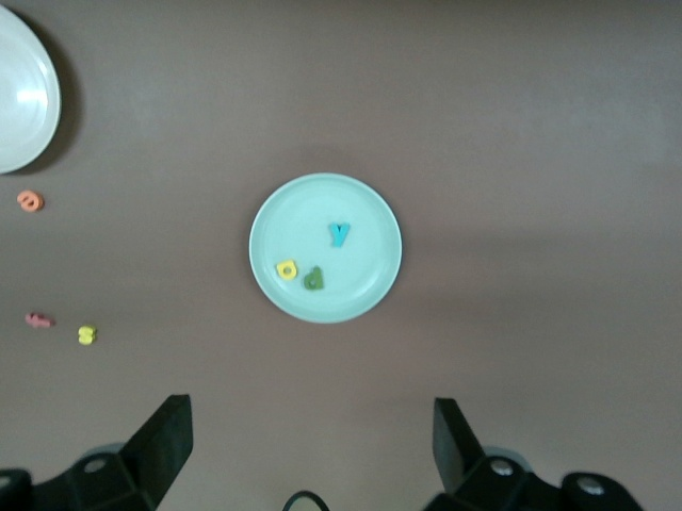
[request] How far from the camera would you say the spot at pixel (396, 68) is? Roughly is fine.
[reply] 0.51 meters
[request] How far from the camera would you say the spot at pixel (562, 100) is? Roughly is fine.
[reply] 0.53 meters
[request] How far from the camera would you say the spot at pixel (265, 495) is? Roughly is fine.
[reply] 0.66 meters
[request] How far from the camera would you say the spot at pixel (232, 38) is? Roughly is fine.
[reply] 0.50 meters
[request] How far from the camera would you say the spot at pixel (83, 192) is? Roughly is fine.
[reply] 0.54 meters
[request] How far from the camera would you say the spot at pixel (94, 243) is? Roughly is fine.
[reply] 0.55 meters
